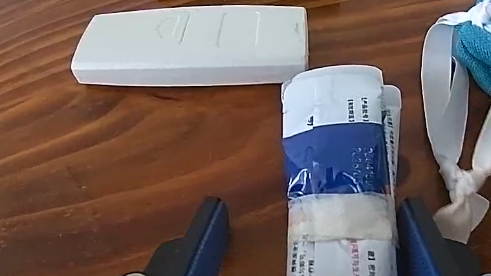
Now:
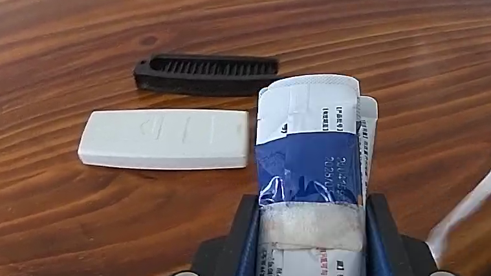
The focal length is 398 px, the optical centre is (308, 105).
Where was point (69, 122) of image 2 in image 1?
[68, 33]
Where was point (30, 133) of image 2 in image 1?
[18, 52]
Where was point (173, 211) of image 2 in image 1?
[200, 143]
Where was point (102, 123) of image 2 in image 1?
[105, 30]
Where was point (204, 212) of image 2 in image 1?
[244, 144]
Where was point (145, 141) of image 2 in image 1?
[162, 46]
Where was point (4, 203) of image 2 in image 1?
out of view
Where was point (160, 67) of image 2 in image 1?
out of view
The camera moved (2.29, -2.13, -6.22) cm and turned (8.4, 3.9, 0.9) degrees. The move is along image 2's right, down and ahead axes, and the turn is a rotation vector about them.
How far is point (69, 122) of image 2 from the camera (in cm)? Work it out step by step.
In image 1: (68, 33)
Lens distortion: too large to triangulate
Estimated depth: about 23.9 cm
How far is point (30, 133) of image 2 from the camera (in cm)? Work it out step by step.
In image 1: (18, 52)
Lens distortion: too large to triangulate
Estimated depth: about 22.7 cm
